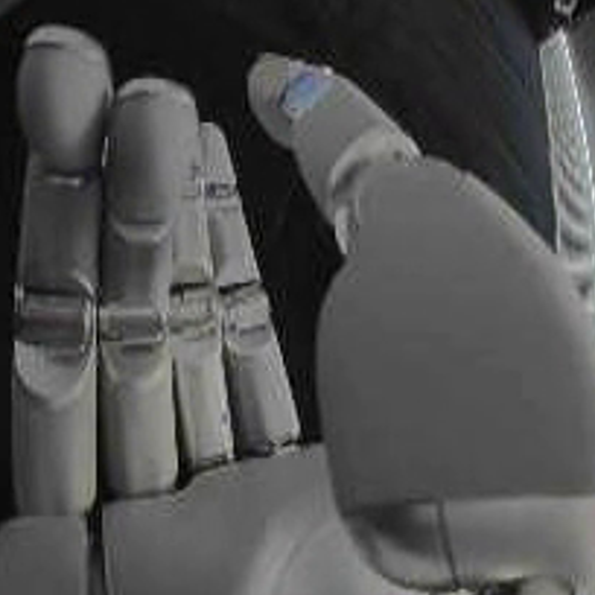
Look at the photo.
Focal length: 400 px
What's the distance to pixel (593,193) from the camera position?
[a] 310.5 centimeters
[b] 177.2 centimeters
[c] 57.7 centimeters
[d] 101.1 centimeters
[b] 177.2 centimeters
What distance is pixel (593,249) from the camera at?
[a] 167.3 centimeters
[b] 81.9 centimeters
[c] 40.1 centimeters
[a] 167.3 centimeters
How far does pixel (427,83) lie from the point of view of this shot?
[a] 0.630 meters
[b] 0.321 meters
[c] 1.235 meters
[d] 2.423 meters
[c] 1.235 meters
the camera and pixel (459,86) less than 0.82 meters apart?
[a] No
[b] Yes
[a] No
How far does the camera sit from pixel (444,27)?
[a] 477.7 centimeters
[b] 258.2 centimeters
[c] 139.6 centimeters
[c] 139.6 centimeters
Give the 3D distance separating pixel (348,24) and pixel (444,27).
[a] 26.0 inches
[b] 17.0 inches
[a] 26.0 inches
